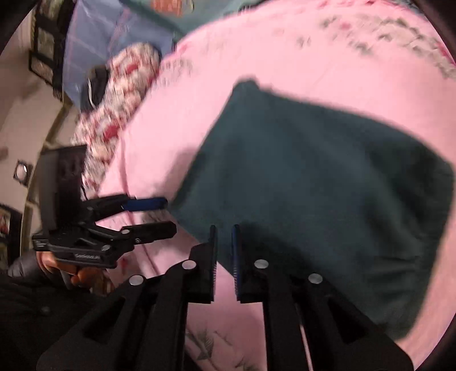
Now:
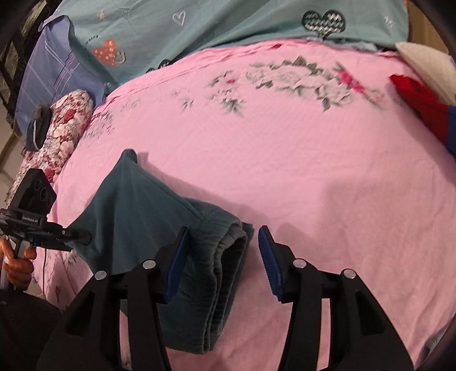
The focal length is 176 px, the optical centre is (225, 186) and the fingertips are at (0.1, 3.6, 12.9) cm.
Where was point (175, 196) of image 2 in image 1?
[362, 124]
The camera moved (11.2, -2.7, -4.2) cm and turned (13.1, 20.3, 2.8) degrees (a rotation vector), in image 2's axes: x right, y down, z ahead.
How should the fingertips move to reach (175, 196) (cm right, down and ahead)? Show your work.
Same point in image 1: (362, 124)
Lens distortion: too large to triangulate
Depth ~ 16.8 cm
Right of the camera ~ -5.0 cm
Down from the camera ~ 1.0 cm
From the fingertips = (right, down, depth) - fingertips = (-5.0, 1.0, 16.8) - (0.1, 3.6, 12.9) = (-5.1, -2.6, 3.9) cm
Would the fingertips close on that exact spot? no
